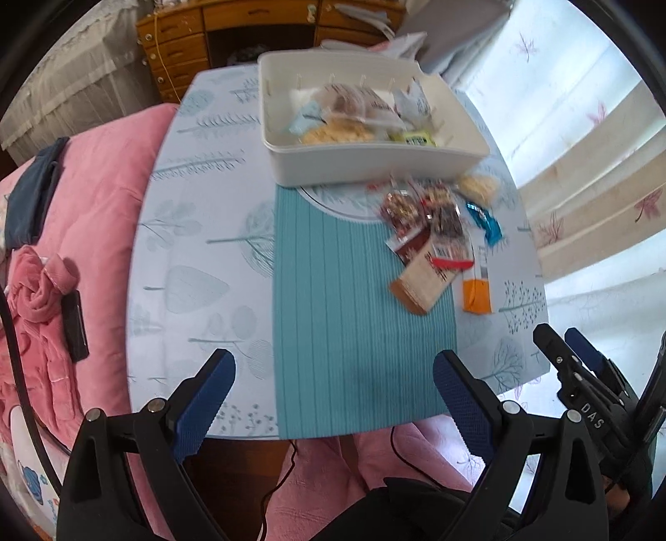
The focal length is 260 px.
Q: Distance of pixel <195, 393> from the lens (centimetres)? Number only.
A: 7.4
Q: How far does pixel <159, 130> lie from the point of view of this shot (centimetres)? Number only.
A: 44.5
Q: Tell me if pixel <441, 142> is farther away than pixel <480, 353>. Answer yes or no.
A: Yes.
Q: What's farther from the viewpoint: pixel <304, 84> or pixel <384, 338>?
A: pixel <304, 84>
Q: How far away from the viewer does pixel <332, 231> sit (centimetres)? Number only.
A: 30.7
